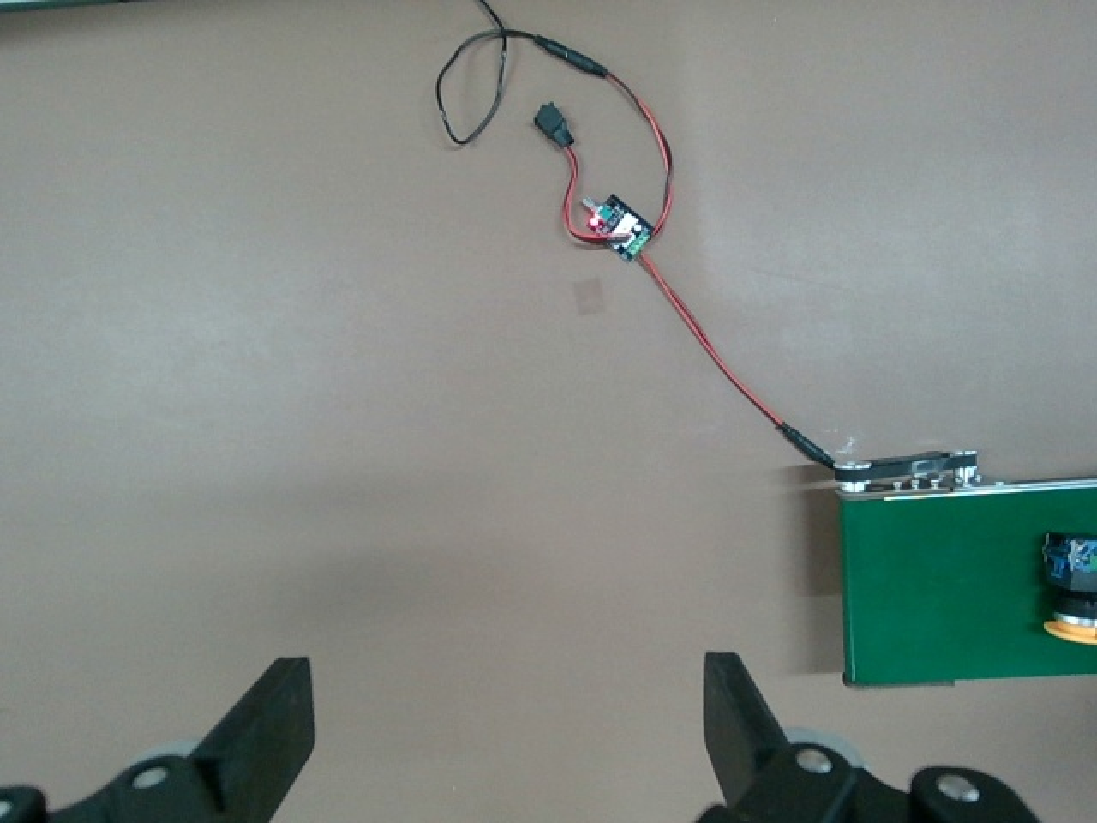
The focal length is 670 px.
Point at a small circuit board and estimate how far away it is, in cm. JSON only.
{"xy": [611, 218], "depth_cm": 56.2}
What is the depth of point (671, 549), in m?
0.59
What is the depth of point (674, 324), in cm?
57.4
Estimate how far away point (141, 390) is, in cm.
60.3
